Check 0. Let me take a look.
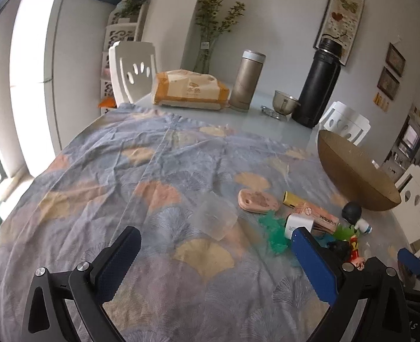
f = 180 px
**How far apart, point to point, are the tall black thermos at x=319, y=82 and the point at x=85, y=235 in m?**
approx. 0.765 metres

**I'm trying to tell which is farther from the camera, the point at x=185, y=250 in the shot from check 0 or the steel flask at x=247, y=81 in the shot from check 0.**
the steel flask at x=247, y=81 in the shot from check 0

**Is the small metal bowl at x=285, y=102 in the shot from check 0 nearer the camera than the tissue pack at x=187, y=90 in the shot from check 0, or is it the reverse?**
the tissue pack

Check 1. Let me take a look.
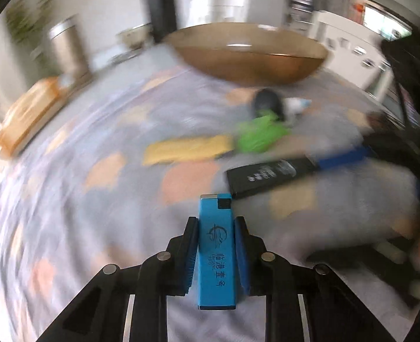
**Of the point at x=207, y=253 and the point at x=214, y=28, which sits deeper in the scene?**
the point at x=214, y=28

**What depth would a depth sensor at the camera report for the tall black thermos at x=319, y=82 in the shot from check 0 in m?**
approx. 0.526 metres

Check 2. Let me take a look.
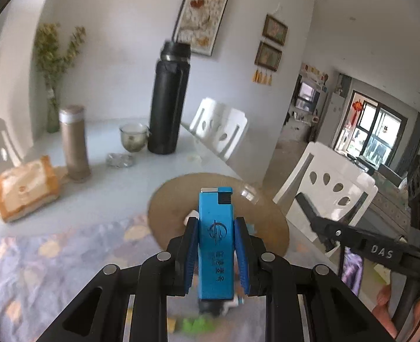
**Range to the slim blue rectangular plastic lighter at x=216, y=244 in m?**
approx. 0.108 metres

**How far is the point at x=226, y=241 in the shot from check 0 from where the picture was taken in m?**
approx. 0.174 metres

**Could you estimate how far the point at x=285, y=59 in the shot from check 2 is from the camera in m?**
approx. 1.218 metres

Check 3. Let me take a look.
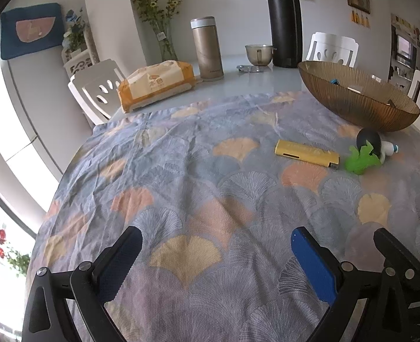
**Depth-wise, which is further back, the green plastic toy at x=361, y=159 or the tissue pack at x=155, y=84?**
the tissue pack

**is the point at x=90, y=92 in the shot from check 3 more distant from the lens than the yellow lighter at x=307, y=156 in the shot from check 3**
yep

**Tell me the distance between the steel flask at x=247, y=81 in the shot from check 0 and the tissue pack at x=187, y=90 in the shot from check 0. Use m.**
approx. 0.195 metres

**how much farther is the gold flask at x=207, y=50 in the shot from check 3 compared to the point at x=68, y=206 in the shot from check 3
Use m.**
approx. 0.228 metres

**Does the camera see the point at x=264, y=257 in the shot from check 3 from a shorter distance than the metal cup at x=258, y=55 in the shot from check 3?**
yep

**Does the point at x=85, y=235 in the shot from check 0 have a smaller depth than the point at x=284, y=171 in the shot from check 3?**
yep

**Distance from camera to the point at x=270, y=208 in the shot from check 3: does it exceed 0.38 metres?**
nope

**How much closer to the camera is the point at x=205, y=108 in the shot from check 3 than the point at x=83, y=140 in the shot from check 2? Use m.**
0.052 metres

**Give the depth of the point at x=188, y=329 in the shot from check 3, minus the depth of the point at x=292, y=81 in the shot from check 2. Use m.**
-1.317 metres

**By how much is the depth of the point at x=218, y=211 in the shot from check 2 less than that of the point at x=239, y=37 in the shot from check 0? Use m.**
0.678 metres

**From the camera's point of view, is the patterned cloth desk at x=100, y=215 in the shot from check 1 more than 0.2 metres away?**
nope

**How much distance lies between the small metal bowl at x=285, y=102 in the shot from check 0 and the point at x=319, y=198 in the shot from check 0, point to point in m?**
approx. 0.477 metres

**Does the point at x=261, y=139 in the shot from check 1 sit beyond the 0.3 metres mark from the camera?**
nope

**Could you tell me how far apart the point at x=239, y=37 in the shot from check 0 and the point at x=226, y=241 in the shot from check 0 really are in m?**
approx. 1.040 metres

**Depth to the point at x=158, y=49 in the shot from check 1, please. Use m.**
approx. 0.419 metres

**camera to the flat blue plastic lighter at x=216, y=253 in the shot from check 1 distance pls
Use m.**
approx. 0.103 metres

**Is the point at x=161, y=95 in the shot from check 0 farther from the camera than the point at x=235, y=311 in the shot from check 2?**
yep

